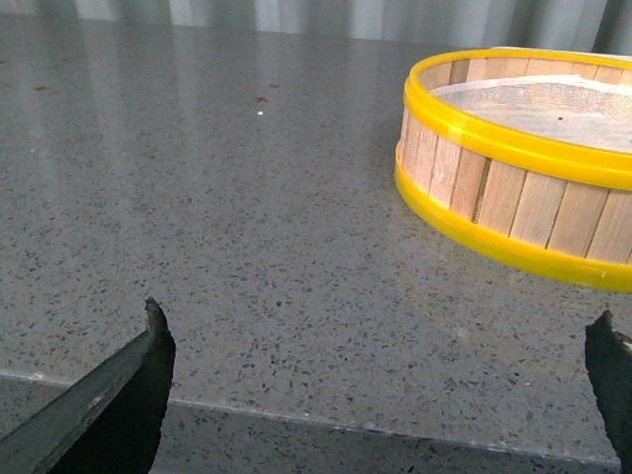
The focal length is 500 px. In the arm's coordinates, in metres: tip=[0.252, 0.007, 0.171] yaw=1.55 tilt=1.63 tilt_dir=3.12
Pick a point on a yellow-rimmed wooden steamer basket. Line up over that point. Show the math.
Yellow-rimmed wooden steamer basket: at (601, 217)
Going straight down, the gripper lands: below the image
Gap right in the image ≈ 0.114 m
Gap up in the image ≈ 0.117 m
Image right, in the arm's axes = (cos(yaw), sin(yaw)) = (cos(1.55), sin(1.55)) = (0.021, 1.000)
Image up, in the arm's axes = (-sin(yaw), cos(yaw)) = (-1.000, 0.021)
Move = gap right × image right + gap up × image up = 0.114 × (0.021, 1.000) + 0.117 × (-1.000, 0.021) = (-0.115, 0.116) m
Target = tip + move = (0.252, 0.007) + (-0.115, 0.116) = (0.137, 0.123) m
Distance to move = √((-0.115)² + 0.116²) = 0.163 m
Lined up already (within 0.02 m)? 0.163 ≥ 0.02, so no
